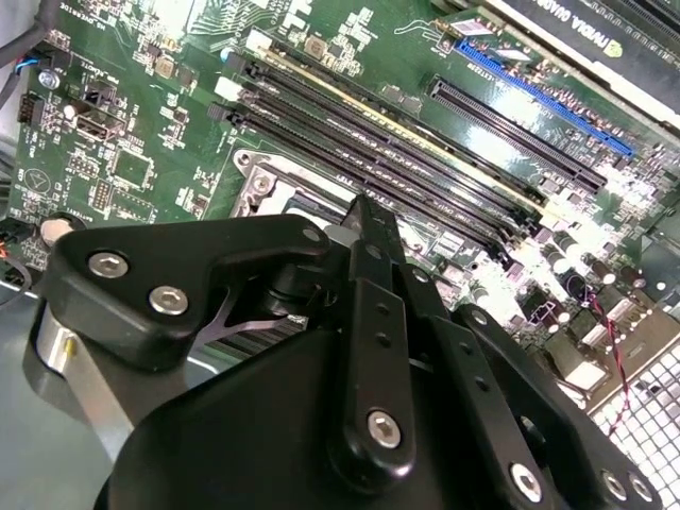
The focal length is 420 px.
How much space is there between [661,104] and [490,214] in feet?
0.30

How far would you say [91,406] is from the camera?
70 mm

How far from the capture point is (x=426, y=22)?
0.17 metres

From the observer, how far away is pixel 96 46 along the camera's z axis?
0.17 metres

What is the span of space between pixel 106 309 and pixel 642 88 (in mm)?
137

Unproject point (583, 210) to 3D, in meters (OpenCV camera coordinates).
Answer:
(0.119, -0.020, 0.203)

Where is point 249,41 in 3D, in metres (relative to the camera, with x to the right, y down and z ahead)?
(-0.033, -0.077, 0.153)

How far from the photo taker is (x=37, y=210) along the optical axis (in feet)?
0.69

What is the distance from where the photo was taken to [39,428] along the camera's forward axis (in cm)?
22.9

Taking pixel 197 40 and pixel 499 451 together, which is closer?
pixel 499 451

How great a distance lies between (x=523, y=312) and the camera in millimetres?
227

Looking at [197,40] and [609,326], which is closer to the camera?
[197,40]

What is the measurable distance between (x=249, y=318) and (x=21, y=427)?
0.21 m

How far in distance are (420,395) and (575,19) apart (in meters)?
0.10

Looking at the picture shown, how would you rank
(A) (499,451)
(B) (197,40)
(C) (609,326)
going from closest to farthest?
(A) (499,451)
(B) (197,40)
(C) (609,326)

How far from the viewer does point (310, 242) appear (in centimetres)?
11.3

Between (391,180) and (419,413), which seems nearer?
(419,413)

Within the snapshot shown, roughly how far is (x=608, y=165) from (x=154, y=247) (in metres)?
0.20

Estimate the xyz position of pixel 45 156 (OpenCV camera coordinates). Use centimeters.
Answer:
(-13.9, -4.5, 19.7)

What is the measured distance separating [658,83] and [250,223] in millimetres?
114

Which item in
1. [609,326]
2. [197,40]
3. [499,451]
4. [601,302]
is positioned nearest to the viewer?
[499,451]

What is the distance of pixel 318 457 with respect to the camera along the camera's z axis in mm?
64

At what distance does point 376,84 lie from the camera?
0.18 meters
